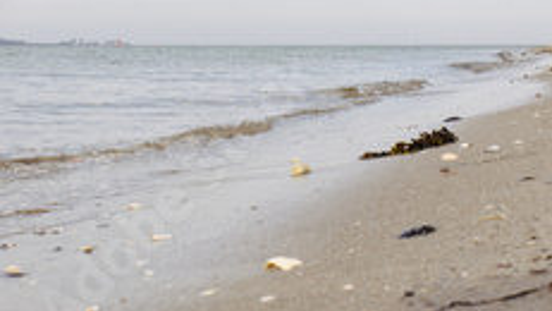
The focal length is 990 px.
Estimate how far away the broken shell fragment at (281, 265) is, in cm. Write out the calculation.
Edge pixels: (265, 262), (301, 266)
True size ≈ 4.2 cm
Apparent size = √((301 − 265)² + (266 − 262)²) = 36 px
Distance = focal length × true size ÷ apparent size = 990 × 4.2 ÷ 36 = 115.5 cm
